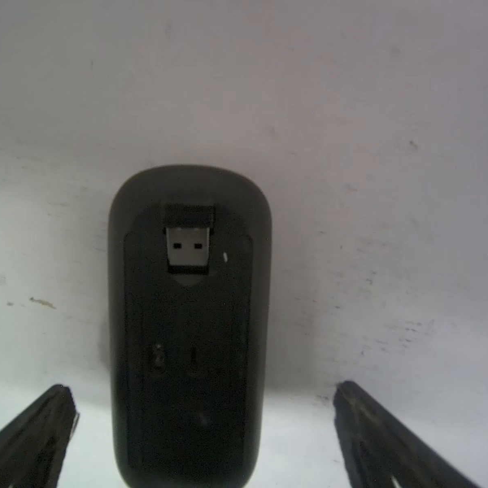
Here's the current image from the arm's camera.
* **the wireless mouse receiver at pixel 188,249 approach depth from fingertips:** 11 millimeters
